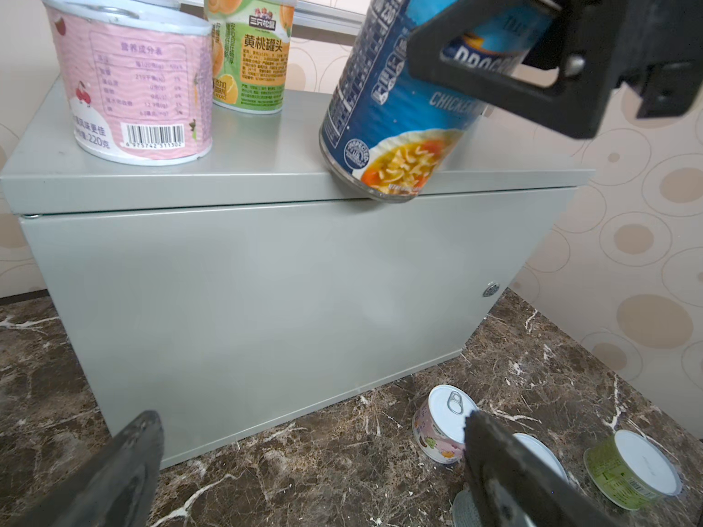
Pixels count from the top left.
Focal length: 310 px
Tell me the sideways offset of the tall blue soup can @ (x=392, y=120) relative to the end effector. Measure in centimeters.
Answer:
right by 4.4 cm
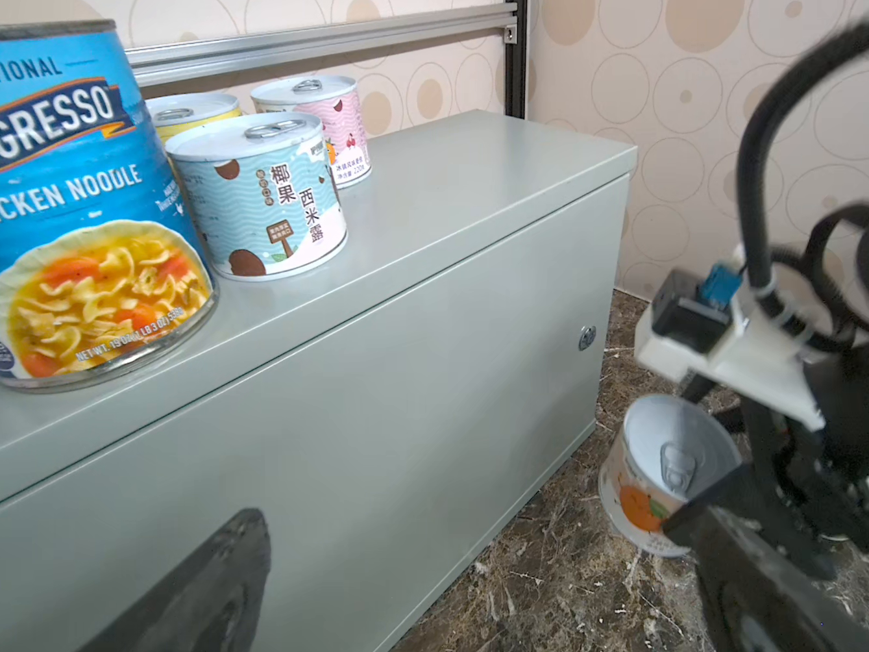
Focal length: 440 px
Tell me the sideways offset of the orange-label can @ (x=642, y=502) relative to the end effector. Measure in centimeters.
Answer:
right by 10.1 cm
